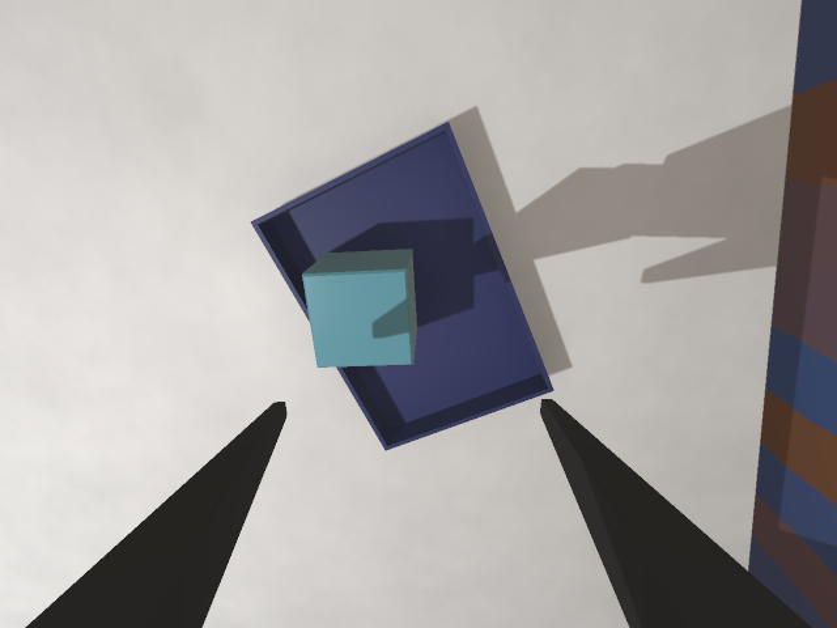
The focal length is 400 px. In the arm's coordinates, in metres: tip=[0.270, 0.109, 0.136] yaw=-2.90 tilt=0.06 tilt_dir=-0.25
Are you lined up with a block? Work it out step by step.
Block: pixel (362, 308)
Going straight down, the gripper lands at: (421, 321)
Offset right in the image ≈ -0.025 m
Offset up in the image ≈ 0.025 m
Image right, in the arm's axes = (cos(yaw), sin(yaw)) = (cos(-2.90), sin(-2.90)) = (-0.971, -0.239)
Image up, in the arm's axes = (-sin(yaw), cos(yaw)) = (0.239, -0.971)
Move = offset right × image right + offset up × image up = -0.025 × (-0.971, -0.239) + 0.025 × (0.239, -0.971) = (0.030, -0.018) m
Target = tip + move = (0.270, 0.109) + (0.030, -0.018) = (0.300, 0.091) m
Distance to move = √(0.030² + (-0.018)²) = 0.035 m
Lined up (within 0.02 m)? 0.035 ≥ 0.02, so no
